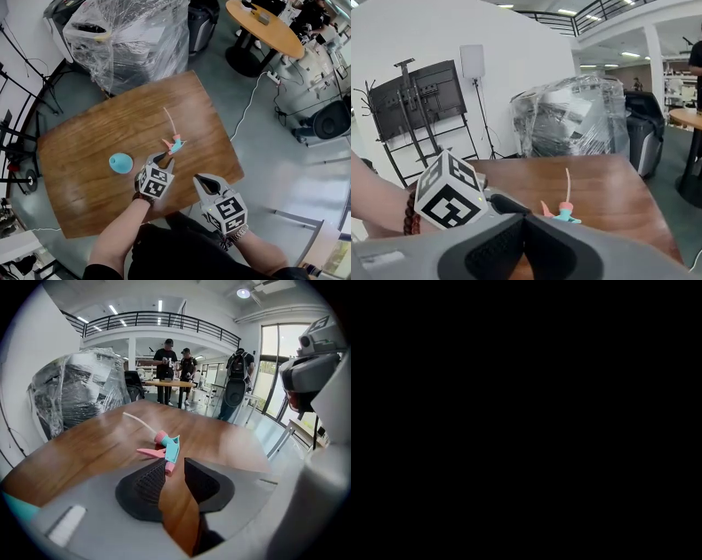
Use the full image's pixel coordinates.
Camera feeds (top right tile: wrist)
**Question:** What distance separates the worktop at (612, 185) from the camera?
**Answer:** ~330 mm

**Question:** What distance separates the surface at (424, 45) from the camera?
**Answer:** ~1230 mm

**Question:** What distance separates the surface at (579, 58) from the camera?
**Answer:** ~4345 mm

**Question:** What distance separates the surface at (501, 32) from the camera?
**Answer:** ~1642 mm

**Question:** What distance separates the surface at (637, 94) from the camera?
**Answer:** ~1013 mm

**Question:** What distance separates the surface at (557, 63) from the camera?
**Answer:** ~2147 mm

